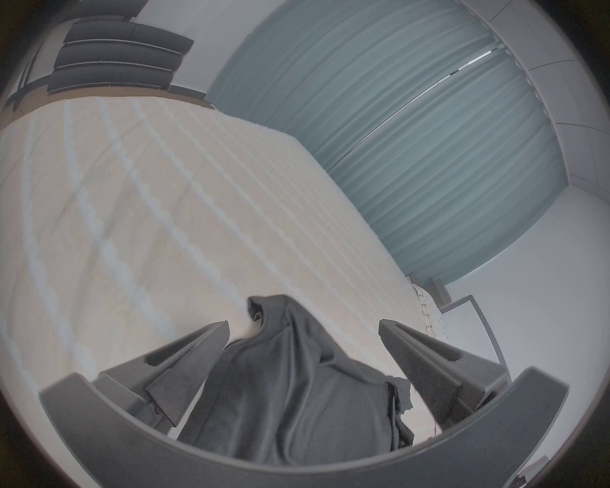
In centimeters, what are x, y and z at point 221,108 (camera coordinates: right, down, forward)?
(-86.4, -142.1, 129.9)

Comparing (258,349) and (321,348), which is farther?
(321,348)

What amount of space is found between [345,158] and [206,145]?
1.21 meters

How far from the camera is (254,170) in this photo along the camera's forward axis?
367 millimetres

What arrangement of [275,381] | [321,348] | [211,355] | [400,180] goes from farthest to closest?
[400,180], [321,348], [275,381], [211,355]

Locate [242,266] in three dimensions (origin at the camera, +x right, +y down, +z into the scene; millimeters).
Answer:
(-81, 29, 206)

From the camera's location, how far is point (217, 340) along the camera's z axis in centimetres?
7.9

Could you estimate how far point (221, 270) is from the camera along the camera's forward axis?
0.593 ft

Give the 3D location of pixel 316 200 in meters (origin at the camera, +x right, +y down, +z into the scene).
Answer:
(0.040, -0.151, 0.559)

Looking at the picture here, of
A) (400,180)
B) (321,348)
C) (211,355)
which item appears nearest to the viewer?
(211,355)

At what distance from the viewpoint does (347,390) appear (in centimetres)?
19.8

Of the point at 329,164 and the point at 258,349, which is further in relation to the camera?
the point at 329,164

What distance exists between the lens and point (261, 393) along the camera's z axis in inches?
4.78

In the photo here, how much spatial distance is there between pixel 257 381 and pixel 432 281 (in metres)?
1.98

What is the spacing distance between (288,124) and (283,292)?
1496 mm

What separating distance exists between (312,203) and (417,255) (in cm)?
140.2

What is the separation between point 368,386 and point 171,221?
404 millimetres

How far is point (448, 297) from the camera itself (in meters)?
1.26

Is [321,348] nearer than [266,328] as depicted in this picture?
No

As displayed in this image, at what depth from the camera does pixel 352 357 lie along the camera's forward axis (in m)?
0.26

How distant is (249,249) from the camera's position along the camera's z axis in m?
0.23

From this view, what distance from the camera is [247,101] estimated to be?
1.22 metres

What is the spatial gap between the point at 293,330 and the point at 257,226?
17.1 centimetres
